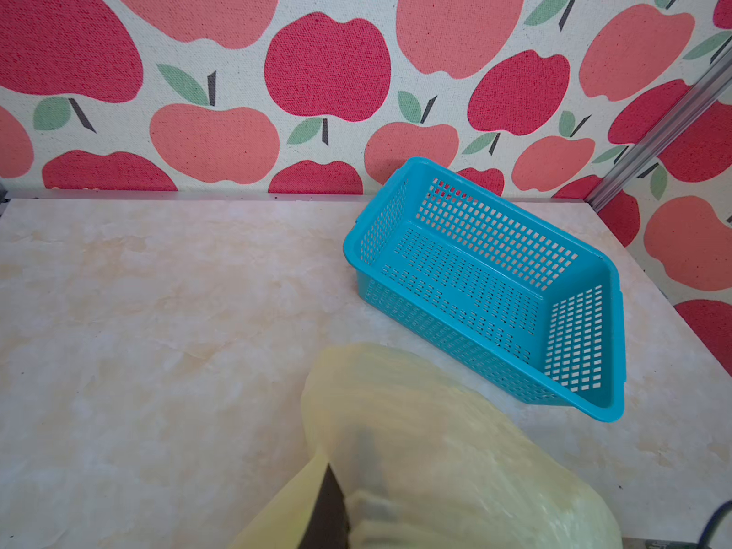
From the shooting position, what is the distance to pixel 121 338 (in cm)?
35.5

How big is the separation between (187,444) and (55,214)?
37.3 cm

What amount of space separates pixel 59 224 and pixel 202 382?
1.019ft

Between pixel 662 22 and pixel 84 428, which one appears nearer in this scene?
pixel 84 428

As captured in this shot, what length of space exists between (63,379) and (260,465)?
23.0cm

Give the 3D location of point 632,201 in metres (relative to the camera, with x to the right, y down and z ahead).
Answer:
(0.618, -0.158, 0.740)

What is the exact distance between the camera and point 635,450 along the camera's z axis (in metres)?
0.438

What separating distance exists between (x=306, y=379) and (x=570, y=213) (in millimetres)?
688

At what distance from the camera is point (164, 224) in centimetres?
45.5

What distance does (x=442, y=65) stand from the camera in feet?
1.554

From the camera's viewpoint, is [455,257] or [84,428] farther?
[455,257]

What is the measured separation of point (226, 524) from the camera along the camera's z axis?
29.2 cm

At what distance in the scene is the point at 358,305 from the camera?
45.8 centimetres

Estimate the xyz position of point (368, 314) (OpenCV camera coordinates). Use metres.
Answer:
(0.002, 0.055, 0.453)

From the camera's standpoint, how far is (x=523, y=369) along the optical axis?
0.341m

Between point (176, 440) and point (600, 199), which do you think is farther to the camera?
point (600, 199)

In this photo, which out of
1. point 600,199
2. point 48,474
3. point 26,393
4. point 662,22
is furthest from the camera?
point 600,199

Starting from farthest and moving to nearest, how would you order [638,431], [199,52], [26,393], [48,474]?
[638,431] → [199,52] → [26,393] → [48,474]

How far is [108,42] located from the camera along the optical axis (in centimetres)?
35.0

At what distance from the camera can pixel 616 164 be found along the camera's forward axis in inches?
29.02

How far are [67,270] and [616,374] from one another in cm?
68.3

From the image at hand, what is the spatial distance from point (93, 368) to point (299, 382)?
229mm

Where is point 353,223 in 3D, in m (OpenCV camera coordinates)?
(-0.023, -0.086, 0.548)
